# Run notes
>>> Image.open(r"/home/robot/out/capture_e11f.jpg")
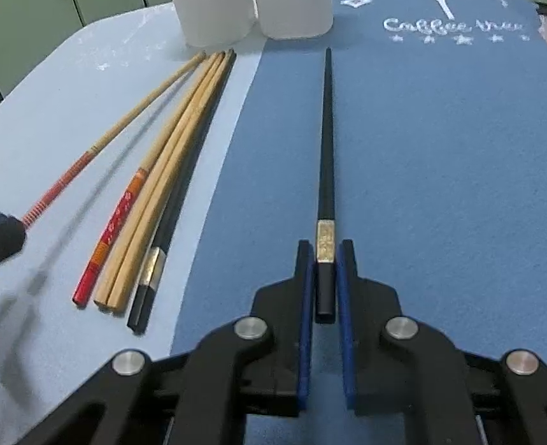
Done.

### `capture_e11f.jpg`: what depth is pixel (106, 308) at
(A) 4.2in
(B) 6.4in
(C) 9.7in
B

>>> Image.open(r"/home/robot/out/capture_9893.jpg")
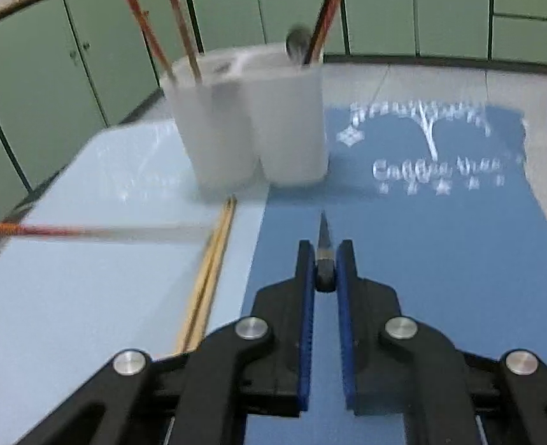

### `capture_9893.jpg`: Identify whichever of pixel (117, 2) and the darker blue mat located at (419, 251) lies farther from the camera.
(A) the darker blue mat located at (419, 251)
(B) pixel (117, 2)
B

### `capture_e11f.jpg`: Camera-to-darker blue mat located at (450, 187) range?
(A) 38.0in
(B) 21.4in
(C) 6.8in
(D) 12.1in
C

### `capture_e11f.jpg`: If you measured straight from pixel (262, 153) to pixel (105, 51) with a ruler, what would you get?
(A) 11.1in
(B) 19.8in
A

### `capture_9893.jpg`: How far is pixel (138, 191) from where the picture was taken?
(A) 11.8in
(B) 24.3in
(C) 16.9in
C

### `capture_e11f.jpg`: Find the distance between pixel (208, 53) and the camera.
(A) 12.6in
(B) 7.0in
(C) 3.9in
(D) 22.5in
A

